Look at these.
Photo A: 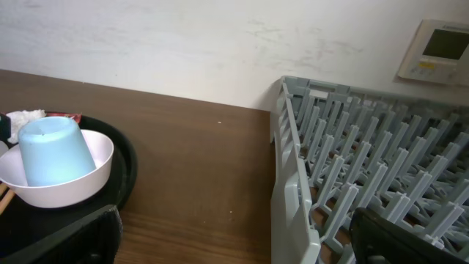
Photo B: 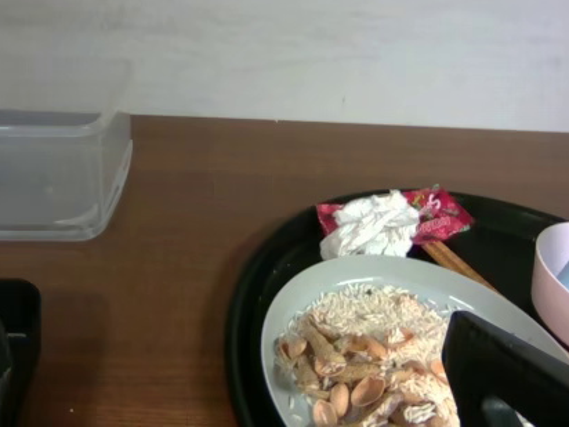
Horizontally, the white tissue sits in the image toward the right.
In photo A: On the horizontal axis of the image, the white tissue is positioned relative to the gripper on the left.
